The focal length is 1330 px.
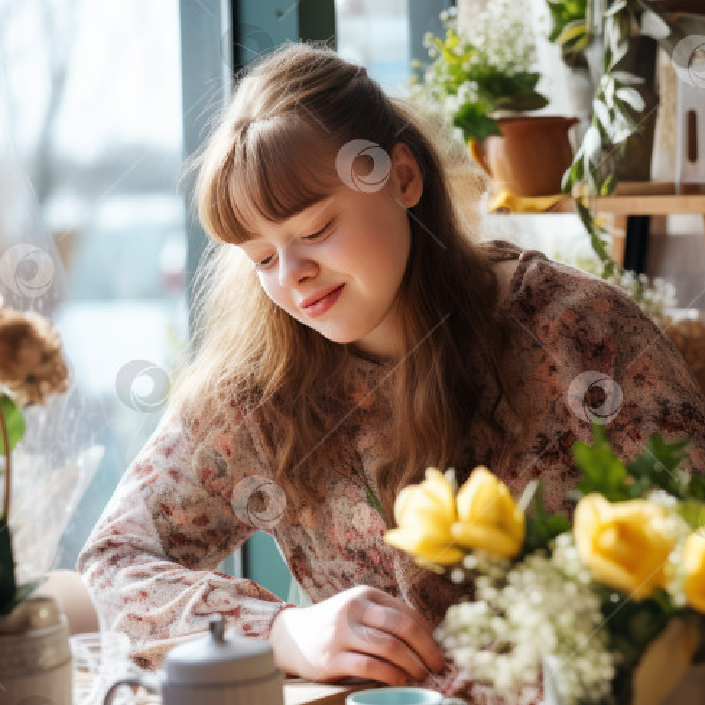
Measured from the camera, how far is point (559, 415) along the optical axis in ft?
5.04

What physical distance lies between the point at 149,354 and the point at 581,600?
4.82ft

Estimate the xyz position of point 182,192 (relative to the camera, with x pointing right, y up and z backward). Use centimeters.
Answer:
(-28, 26, -222)

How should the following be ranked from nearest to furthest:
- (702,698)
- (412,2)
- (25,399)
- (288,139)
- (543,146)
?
1. (702,698)
2. (25,399)
3. (288,139)
4. (543,146)
5. (412,2)

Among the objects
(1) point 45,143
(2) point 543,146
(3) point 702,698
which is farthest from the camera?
(2) point 543,146

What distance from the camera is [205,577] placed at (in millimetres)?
1418

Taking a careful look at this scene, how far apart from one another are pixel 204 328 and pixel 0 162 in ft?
1.13

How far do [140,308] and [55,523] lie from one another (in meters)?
0.56

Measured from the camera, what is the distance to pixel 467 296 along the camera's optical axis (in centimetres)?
161

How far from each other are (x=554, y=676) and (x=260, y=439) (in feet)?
2.76

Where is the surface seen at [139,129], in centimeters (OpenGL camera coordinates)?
(-34, 35, -212)

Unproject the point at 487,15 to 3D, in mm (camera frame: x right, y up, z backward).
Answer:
(240, 600, -2399)

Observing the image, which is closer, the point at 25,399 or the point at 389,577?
the point at 25,399

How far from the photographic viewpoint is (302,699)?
1.11m

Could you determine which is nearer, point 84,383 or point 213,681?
point 213,681

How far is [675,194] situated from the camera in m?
2.27

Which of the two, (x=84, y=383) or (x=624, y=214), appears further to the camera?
(x=624, y=214)

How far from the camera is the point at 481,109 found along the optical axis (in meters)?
2.36

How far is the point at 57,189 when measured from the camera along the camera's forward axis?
6.36 feet

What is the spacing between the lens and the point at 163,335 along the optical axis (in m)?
2.20

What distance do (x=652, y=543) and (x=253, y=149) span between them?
2.62 ft

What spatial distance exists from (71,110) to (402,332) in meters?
0.67

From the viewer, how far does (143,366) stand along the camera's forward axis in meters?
2.05
